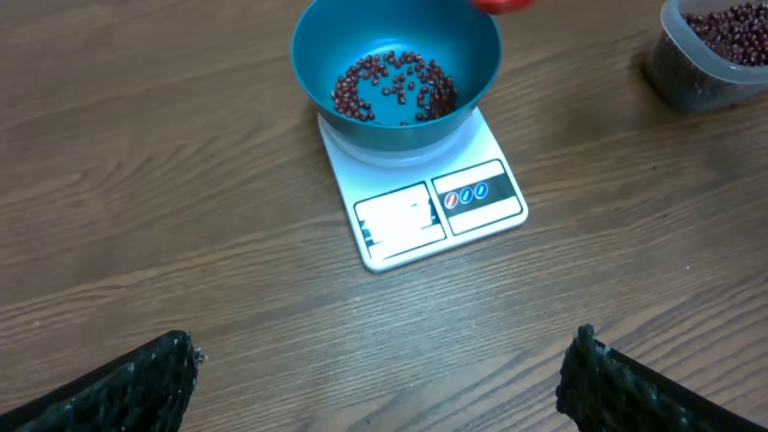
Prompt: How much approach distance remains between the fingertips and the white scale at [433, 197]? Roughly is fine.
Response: Still 25 cm.

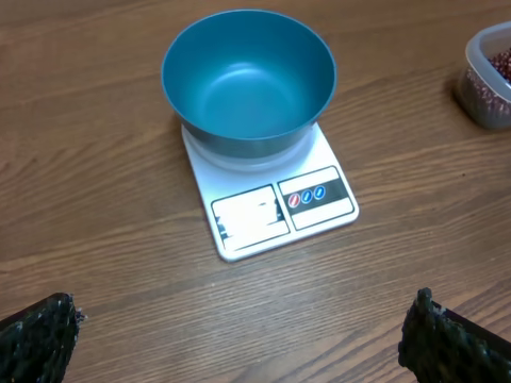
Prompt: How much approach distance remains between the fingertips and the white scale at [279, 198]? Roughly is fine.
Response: Still 25 cm.

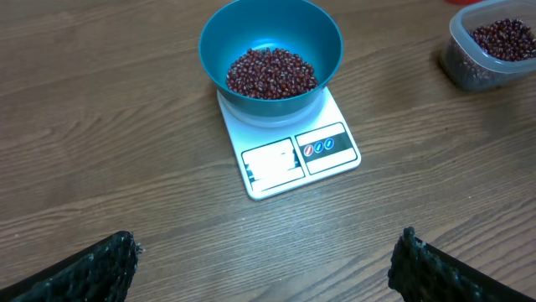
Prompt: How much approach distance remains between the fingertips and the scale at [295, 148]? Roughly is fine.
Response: Still 24 cm.

